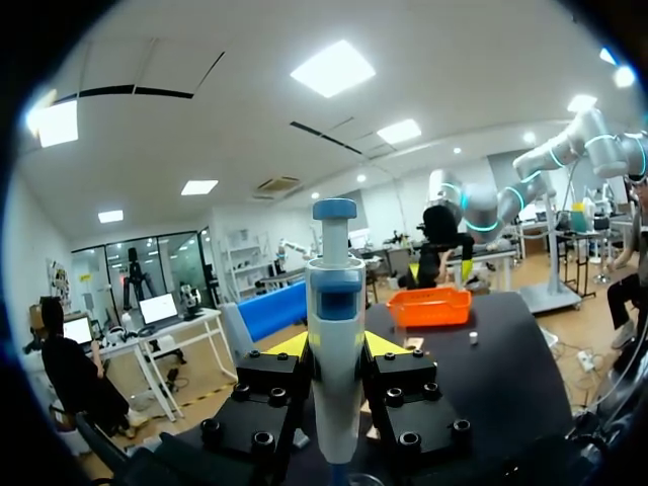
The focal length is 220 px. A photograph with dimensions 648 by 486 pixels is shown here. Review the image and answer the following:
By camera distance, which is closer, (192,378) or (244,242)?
(192,378)

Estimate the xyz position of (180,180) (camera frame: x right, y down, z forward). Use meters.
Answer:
(-2.469, -1.169, 2.663)

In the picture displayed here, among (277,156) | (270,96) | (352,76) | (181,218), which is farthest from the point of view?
(181,218)

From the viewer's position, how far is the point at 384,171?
466.6cm

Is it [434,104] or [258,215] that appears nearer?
[434,104]

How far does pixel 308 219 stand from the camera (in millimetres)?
6261

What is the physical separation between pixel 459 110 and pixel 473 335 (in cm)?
325.4

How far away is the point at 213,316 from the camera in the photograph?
1.53 m

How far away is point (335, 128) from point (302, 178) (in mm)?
1933

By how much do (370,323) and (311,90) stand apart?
213.0cm

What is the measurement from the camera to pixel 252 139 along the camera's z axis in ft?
7.68

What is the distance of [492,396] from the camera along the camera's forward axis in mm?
252

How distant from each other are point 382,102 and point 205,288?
5.81 meters

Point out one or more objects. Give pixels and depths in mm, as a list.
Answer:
- pipette (334,339): 84 mm

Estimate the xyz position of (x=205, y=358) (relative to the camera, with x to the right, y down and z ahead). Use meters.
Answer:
(-1.710, 1.395, 2.217)

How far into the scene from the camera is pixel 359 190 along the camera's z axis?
5936 mm

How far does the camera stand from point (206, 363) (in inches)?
81.31

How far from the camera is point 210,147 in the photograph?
2152 mm
